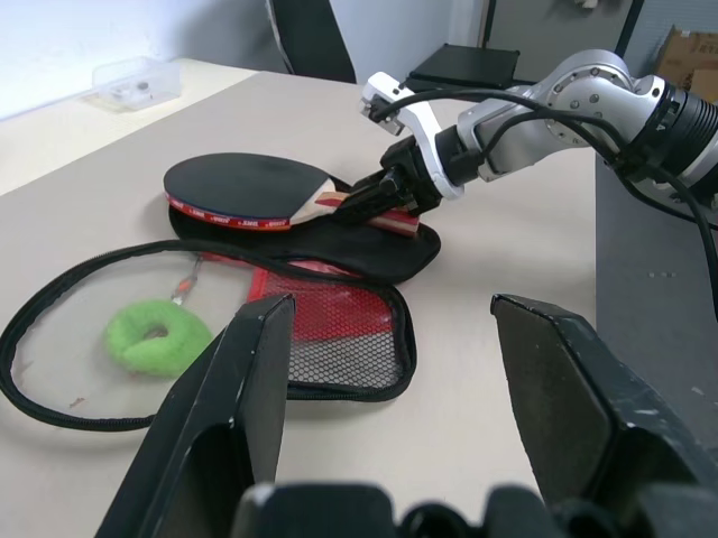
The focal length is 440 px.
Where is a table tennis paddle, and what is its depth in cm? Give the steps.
Position in the image: (240, 191)
Edges: (163, 185), (343, 199)
Size in pixels = √((343 − 163)² + (199 − 185)²) = 181 px
Actual size ≈ 17.3 cm
Distance = focal length × actual size ÷ size in pixels = 440 × 17.3 ÷ 181 = 42.1 cm
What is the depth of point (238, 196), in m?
0.410
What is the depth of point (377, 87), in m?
0.340
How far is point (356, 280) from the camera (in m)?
0.349
